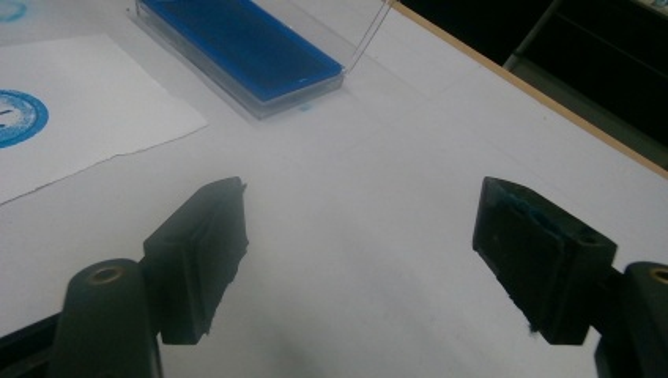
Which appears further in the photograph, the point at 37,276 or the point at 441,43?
the point at 441,43

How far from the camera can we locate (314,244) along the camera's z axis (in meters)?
0.169

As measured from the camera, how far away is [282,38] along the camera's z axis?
26.5cm

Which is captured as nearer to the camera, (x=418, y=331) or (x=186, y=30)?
(x=418, y=331)

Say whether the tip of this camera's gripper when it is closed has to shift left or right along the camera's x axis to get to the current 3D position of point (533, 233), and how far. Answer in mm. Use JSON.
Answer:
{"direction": "right", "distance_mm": 35}

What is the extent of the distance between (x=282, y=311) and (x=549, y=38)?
1.661 metres

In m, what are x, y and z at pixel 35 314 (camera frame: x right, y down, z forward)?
(-0.102, 0.043, 0.116)

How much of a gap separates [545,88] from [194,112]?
1666 mm

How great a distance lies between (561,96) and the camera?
1454mm

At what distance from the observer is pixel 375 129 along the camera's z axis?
0.251m

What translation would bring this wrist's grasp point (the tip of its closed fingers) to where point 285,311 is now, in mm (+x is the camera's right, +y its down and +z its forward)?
(-29, 45, 31)

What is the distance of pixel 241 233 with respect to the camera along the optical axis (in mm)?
96

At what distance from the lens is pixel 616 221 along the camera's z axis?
0.269 meters

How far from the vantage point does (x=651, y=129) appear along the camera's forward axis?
4.332 ft

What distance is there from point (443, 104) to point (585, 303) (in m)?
0.266

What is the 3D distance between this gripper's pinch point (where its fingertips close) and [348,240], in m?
0.068

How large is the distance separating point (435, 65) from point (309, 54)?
0.164 m

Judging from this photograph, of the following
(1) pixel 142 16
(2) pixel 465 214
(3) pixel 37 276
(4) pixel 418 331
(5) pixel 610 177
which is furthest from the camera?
(5) pixel 610 177

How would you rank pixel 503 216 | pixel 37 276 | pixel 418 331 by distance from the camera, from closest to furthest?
pixel 503 216 → pixel 37 276 → pixel 418 331

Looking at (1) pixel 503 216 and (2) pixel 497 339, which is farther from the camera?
(2) pixel 497 339

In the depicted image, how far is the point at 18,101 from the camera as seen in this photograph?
0.561ft

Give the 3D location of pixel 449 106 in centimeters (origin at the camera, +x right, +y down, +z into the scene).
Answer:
(10.6, -7.5, 31.0)

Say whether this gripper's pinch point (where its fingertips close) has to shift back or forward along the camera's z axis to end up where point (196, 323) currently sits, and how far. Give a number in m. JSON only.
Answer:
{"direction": "back", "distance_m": 0.042}

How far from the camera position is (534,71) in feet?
4.806

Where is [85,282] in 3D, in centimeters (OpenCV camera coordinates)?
(-4.5, 1.7, 6.1)

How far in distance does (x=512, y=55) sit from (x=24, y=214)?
1.709 meters

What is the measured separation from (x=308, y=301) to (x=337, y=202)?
0.202ft
